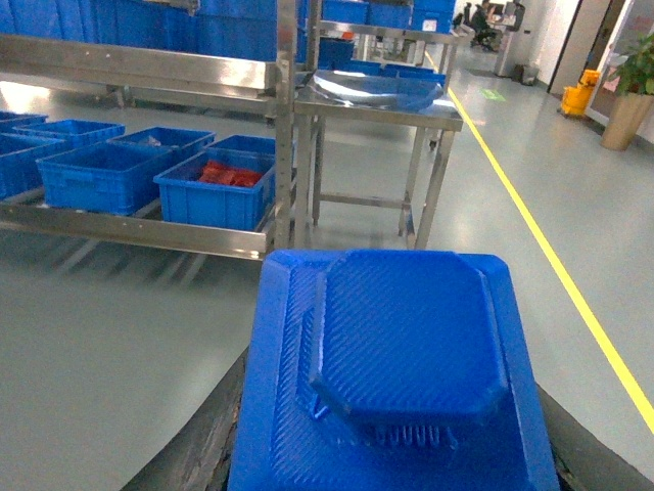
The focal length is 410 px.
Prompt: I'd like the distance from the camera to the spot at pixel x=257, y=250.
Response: 1459 mm.

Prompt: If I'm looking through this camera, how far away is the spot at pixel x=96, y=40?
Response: 1193 mm.

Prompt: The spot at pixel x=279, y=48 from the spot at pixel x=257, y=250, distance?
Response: 651 mm.

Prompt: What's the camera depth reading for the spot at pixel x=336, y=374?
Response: 61 mm.

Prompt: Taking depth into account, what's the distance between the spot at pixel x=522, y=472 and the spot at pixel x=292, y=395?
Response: 37 mm.

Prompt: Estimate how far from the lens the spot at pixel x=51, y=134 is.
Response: 1922 mm.

